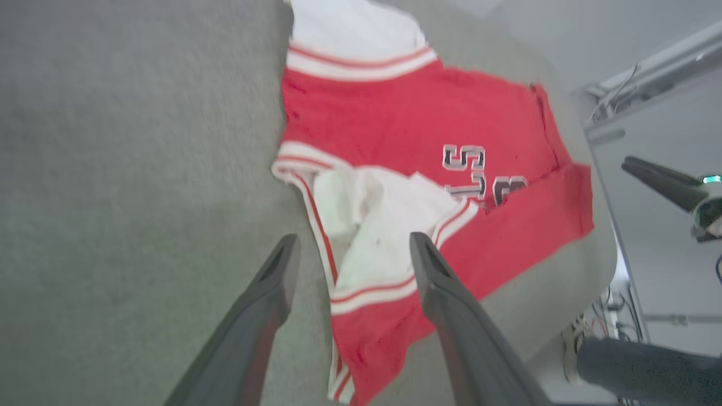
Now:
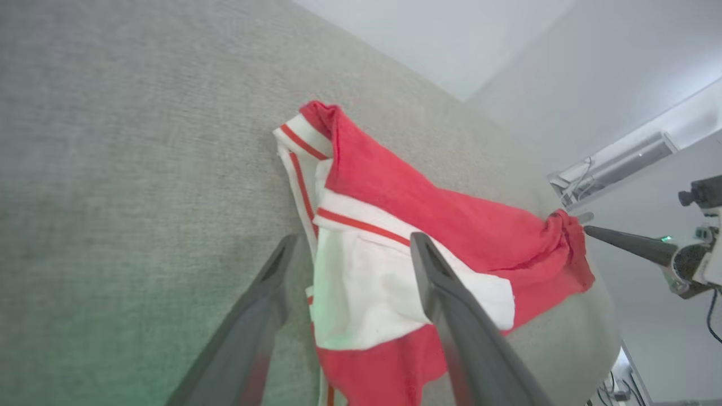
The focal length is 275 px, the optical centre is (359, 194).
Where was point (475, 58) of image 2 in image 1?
out of view
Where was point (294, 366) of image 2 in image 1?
[318, 341]
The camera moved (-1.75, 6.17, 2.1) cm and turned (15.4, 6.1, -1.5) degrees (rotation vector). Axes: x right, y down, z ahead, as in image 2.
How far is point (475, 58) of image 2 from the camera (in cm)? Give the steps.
Same point in image 1: out of view, so can't triangulate
Estimated depth ≈ 64.2 cm
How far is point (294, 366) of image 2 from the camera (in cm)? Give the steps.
Same point in image 1: (318, 341)
Lens distortion: small
With the camera's turn undone = (318, 341) rotated by (-15.4, -6.1, 1.5) degrees = (269, 459)
Disparity in y = 459 - 366 = 93 px
Pixels from centre = 459 - 194 = 265 px
Depth = (focal length × move down - pixels from centre × move ahead) / disparity = (275 × 6.17 - 265 × 2.1) / 93 = (1696.75 - 556.5) / 93 = 1140.25 / 93 = 12.3 cm
